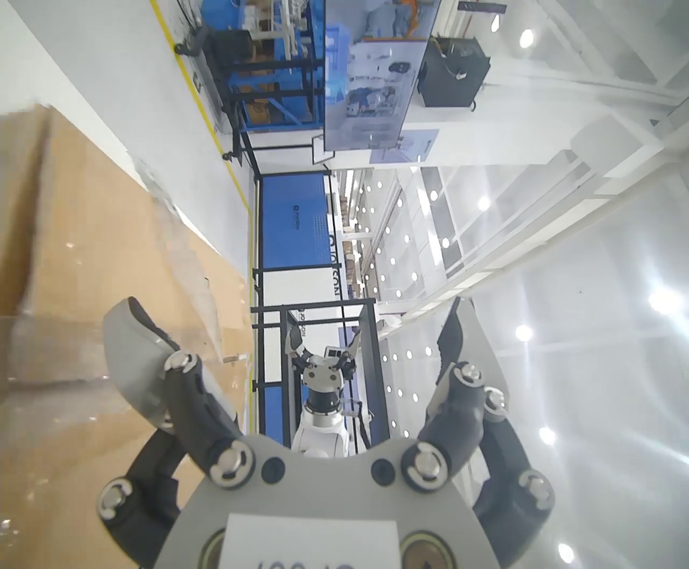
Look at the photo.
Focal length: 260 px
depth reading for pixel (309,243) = 3.49 m
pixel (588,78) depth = 2.94 m
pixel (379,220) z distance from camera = 6.10 m
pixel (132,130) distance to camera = 1.23 m
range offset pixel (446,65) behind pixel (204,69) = 0.58 m
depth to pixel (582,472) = 3.37 m
